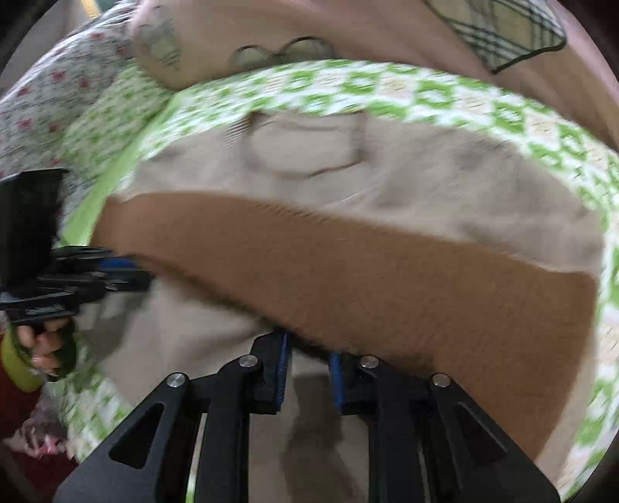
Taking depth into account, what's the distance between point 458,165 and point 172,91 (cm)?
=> I'd say 67.3 cm.
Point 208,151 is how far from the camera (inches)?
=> About 8.7 in from the camera.
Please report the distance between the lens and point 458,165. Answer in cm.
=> 12.4 cm from the camera.
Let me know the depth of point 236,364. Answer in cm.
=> Roughly 7.4 cm from the viewpoint.
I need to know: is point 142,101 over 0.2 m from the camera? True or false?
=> true
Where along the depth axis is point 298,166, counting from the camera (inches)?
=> 7.0 in or so.
